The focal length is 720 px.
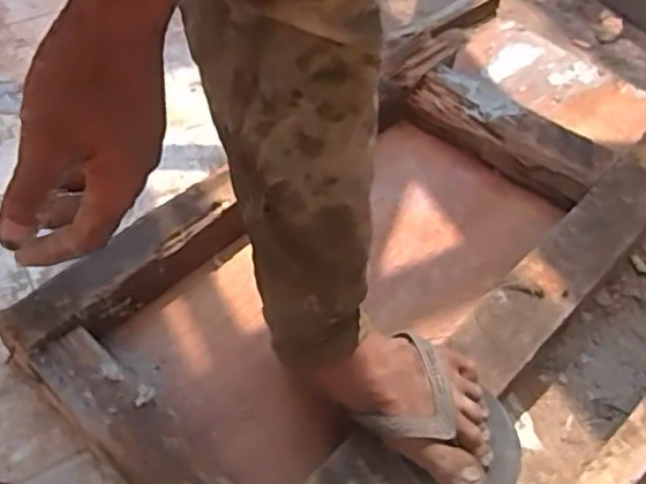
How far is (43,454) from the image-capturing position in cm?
68.0

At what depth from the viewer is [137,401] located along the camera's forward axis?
0.661 meters

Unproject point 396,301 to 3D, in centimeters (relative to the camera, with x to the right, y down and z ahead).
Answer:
(7.9, 6.5, 79.2)

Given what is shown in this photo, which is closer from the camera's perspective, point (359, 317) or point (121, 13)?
point (121, 13)

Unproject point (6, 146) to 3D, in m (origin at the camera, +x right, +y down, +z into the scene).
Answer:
(-0.432, -0.129, 0.973)

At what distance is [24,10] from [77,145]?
1013 millimetres

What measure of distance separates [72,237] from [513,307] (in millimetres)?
481

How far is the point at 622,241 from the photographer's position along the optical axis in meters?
0.791

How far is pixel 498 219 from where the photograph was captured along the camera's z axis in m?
0.861

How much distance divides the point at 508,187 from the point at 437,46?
249 millimetres

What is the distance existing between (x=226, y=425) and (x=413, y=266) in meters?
0.278

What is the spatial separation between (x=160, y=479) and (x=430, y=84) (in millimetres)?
611

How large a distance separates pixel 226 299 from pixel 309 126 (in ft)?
1.224

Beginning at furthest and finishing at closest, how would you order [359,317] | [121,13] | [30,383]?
1. [30,383]
2. [359,317]
3. [121,13]

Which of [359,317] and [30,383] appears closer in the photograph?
[359,317]

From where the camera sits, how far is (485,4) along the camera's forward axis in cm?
120.3

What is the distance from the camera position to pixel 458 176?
0.914 meters

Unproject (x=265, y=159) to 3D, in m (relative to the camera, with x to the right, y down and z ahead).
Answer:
(-0.041, -0.058, 0.511)

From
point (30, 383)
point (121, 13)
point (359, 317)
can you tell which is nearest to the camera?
point (121, 13)

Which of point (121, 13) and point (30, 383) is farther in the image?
point (30, 383)

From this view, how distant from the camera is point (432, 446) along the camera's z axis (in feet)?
1.937

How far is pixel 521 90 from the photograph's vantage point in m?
1.037

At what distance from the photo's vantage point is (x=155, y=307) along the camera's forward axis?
77.9 centimetres
